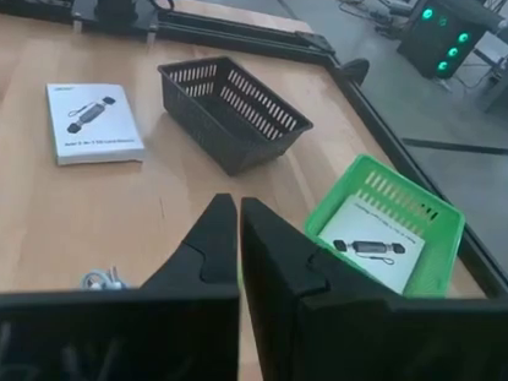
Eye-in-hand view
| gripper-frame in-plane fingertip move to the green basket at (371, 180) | 16.5cm right, then 11.3cm down |
